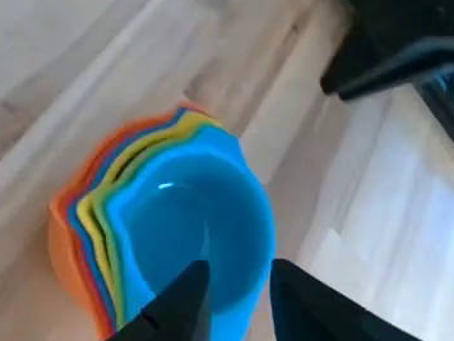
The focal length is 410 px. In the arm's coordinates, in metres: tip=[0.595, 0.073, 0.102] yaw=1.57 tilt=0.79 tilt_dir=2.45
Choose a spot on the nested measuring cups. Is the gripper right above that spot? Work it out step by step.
Nested measuring cups: pixel (166, 235)
Going straight down, the gripper lands at: (110, 284)
Gap right in the image ≈ 0.001 m
Gap up in the image ≈ 0.016 m
Image right, in the arm's axes = (cos(yaw), sin(yaw)) = (cos(1.57), sin(1.57)) = (0.001, 1.000)
Image up, in the arm's axes = (-sin(yaw), cos(yaw)) = (-1.000, 0.001)
Move = gap right · image right + gap up · image up = 0.001 · (0.001, 1.000) + 0.016 · (-1.000, 0.001) = (-0.016, 0.001) m
New position = tip + move = (0.595, 0.073) + (-0.016, 0.001) = (0.579, 0.074) m
Distance to move = √((-0.016)² + 0.001²) = 0.016 m
Lined up (within 0.02 m)? 0.016 < 0.02, so yes
